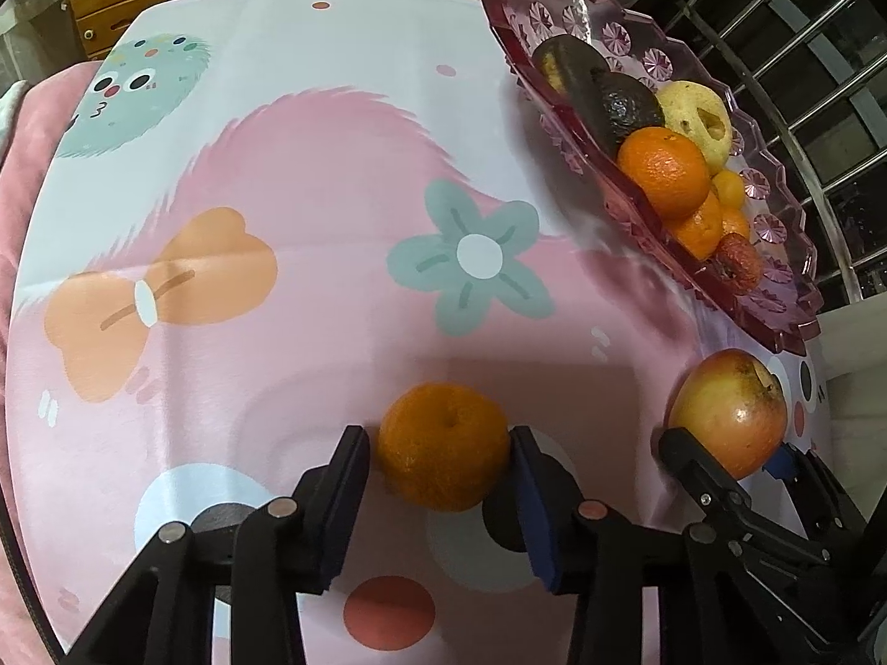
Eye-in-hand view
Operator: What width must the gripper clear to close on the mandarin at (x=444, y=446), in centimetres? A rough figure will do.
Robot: 4cm
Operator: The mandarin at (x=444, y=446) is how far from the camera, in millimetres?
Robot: 101mm
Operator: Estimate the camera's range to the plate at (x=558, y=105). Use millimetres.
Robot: 96mm
